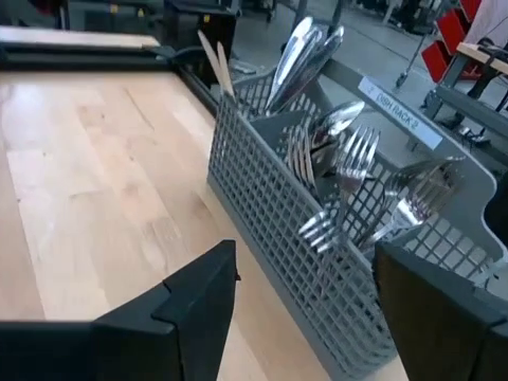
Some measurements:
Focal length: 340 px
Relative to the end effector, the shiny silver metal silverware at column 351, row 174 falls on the right.
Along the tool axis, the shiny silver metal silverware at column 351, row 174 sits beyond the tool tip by 212 millimeters.
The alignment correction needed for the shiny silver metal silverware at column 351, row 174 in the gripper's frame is 62 millimeters right and 42 millimeters down.
